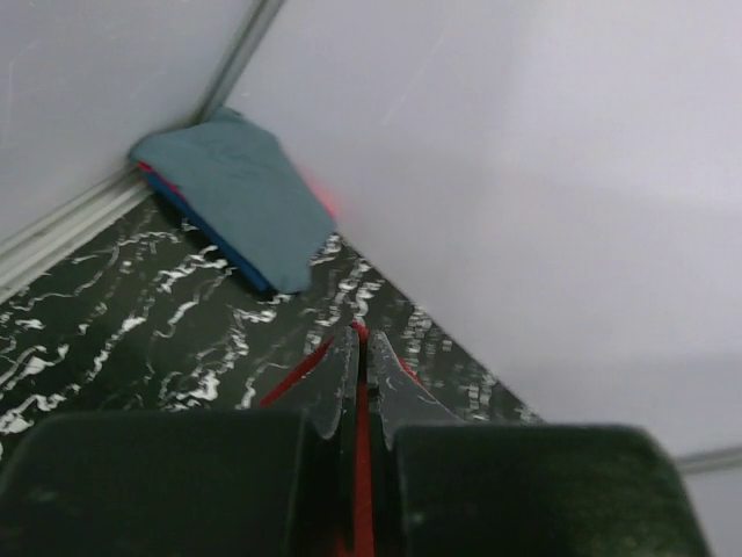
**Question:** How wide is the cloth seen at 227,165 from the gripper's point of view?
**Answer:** 28.6 cm

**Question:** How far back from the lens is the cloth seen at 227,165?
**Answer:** 72.1 cm

